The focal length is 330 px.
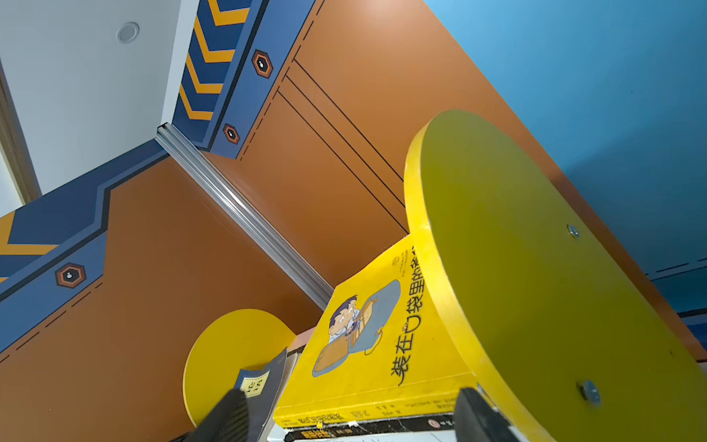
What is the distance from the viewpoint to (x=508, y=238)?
184 millimetres

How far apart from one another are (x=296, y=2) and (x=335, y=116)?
6.69 inches

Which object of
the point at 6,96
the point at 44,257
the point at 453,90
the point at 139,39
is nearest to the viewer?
the point at 453,90

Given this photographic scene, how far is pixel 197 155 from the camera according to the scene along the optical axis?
0.82m

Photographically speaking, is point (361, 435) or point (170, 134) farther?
point (170, 134)

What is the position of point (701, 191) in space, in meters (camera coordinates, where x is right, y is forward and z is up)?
(0.411, 0.392, 0.032)

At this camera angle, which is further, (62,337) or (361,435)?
(62,337)

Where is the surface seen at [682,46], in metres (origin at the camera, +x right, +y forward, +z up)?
(0.331, 0.333, 0.164)

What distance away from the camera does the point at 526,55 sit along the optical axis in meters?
0.40

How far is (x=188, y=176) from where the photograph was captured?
0.81 metres

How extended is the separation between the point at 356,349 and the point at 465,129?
16.5 centimetres

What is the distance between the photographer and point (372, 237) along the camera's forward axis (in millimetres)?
703

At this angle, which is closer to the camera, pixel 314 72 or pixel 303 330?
pixel 314 72

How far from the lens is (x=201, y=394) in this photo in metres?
0.50

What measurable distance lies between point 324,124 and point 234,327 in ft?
1.21

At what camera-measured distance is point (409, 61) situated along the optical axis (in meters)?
0.47

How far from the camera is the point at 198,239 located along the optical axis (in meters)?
0.77

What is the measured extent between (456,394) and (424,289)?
81 mm

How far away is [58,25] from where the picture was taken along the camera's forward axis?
159.7 cm

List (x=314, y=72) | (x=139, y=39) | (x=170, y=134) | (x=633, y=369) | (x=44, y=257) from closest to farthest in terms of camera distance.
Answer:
(x=633, y=369)
(x=314, y=72)
(x=44, y=257)
(x=170, y=134)
(x=139, y=39)

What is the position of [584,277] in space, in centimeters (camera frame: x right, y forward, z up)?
(15.7, 22.6, -3.6)

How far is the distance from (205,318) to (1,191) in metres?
2.37

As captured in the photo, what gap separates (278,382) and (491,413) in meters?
0.39
